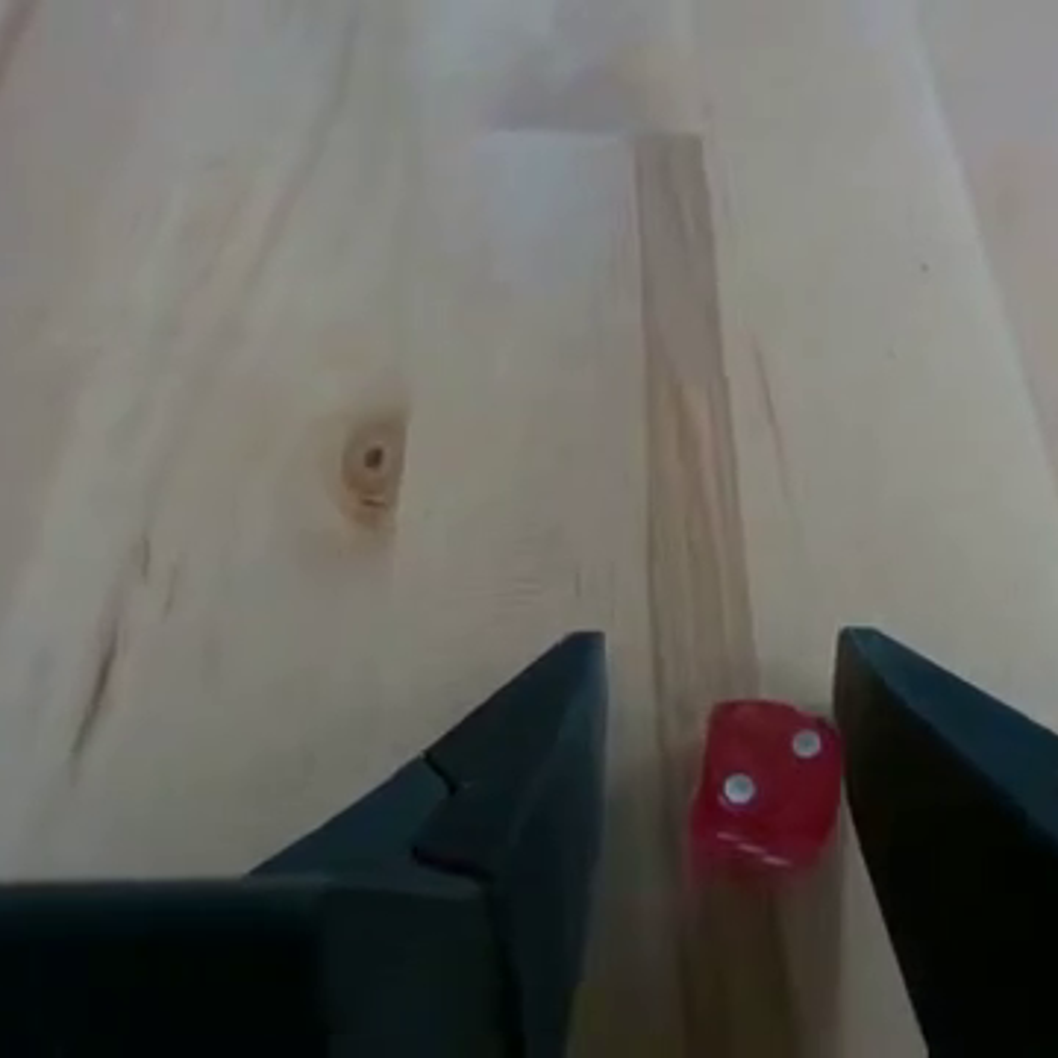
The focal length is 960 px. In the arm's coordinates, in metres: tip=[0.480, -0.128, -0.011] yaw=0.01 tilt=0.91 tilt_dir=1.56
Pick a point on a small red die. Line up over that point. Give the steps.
Small red die: pixel (762, 786)
Where the gripper would land: (739, 687)
Error right in the image ≈ 0.000 m
Error up in the image ≈ -0.015 m
Image right, in the arm's axes = (cos(yaw), sin(yaw)) = (cos(0.01), sin(0.01)) = (1.000, 0.010)
Image up, in the arm's axes = (-sin(yaw), cos(yaw)) = (-0.010, 1.000)
Move = error right × image right + error up × image up = 0.000 × (1.000, 0.010) + (-0.015) × (-0.010, 1.000) = (0.000, -0.015) m
Target = tip + move = (0.480, -0.128) + (0.000, -0.015) = (0.480, -0.143) m
Length of the move = √(0.000² + (-0.015)²) = 0.015 m
Lined up before moving (within 0.02 m)? 0.015 < 0.02, so yes
